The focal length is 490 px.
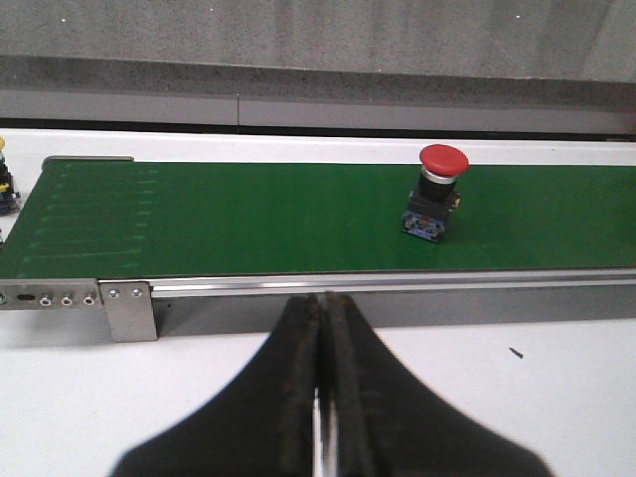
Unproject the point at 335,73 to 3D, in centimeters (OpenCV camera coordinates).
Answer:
(2.0, -17.5, 59.4)

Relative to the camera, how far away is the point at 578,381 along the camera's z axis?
40.1 cm

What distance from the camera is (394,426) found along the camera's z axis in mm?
65

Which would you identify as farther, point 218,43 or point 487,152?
point 487,152

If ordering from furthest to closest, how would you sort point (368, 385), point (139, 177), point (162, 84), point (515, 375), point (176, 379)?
1. point (162, 84)
2. point (139, 177)
3. point (515, 375)
4. point (176, 379)
5. point (368, 385)

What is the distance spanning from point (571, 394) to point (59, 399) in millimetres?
387

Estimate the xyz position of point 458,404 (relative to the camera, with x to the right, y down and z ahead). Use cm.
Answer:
(10.7, 14.4, 37.5)

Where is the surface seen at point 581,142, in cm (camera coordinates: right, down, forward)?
(37.9, -10.7, 70.8)

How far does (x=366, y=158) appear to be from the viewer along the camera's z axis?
2.050 ft

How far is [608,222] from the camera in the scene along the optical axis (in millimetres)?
450

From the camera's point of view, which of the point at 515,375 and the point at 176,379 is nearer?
the point at 176,379

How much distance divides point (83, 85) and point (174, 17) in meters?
0.140

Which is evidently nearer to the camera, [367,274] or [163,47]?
[367,274]

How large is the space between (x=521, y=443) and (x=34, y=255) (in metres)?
0.379

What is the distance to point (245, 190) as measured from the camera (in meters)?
0.441

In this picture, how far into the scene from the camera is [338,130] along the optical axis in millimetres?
661

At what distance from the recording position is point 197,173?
45.3 cm

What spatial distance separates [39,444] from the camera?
1.062 feet

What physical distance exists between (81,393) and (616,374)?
422 millimetres

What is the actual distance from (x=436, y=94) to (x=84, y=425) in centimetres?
52.4

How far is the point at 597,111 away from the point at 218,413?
75.5 centimetres

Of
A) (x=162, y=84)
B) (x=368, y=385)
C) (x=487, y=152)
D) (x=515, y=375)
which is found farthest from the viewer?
(x=487, y=152)

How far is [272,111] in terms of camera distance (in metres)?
0.630
